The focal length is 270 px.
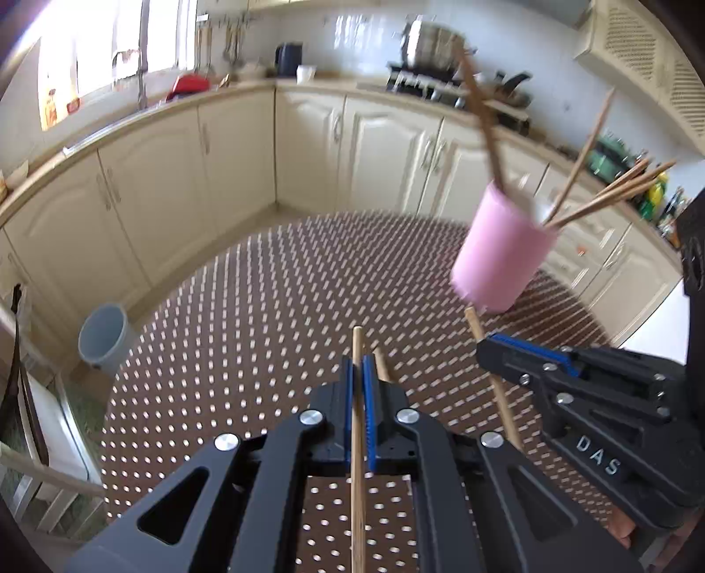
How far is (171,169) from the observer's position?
78.3cm

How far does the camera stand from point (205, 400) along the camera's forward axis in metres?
0.172

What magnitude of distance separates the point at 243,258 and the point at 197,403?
0.158 meters

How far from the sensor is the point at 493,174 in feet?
0.605

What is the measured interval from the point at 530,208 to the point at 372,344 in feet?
0.697

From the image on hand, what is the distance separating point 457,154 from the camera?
844mm

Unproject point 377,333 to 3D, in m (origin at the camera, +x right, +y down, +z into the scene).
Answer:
(0.019, 0.032, 0.232)

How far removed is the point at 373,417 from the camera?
0.077 meters

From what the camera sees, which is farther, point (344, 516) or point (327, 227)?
point (327, 227)

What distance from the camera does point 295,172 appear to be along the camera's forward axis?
4.241 feet

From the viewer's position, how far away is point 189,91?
772mm

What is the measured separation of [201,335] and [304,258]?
130mm

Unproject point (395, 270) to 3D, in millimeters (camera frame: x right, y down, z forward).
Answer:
(43, -27, 284)

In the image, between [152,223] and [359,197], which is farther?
[359,197]

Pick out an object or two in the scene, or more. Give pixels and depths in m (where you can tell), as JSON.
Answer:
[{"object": "wooden chopstick", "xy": [357, 340]}, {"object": "loose chopstick", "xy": [382, 368]}, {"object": "brown dotted table", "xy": [265, 309], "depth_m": 0.233}, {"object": "grey-blue bin", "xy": [104, 335]}]

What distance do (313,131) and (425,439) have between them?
130.0cm

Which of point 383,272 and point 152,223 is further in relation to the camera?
point 152,223

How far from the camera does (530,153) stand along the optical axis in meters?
0.681
